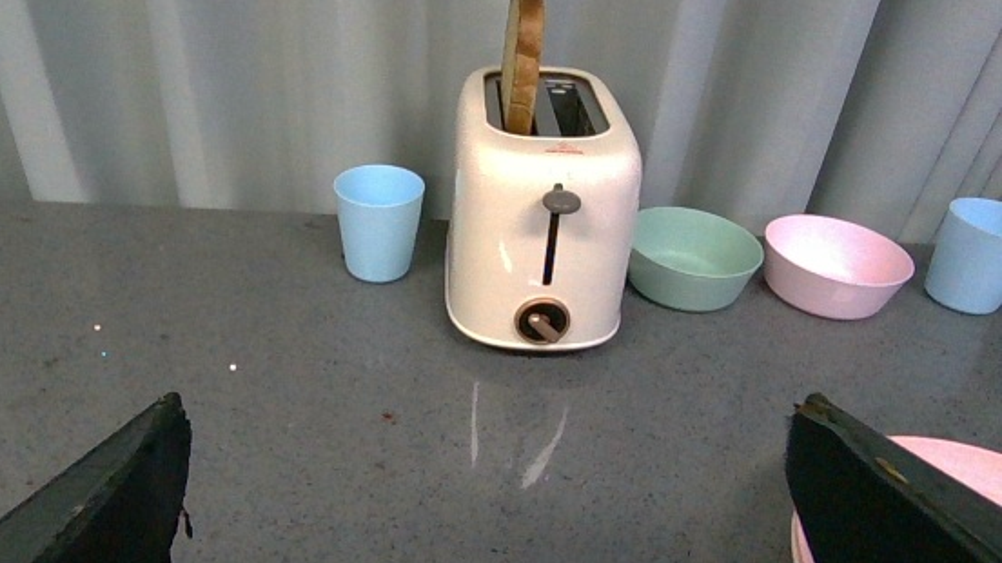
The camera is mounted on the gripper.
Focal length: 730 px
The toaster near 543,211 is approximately 128 millimeters in width.
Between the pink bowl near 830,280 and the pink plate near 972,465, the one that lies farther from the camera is the pink bowl.
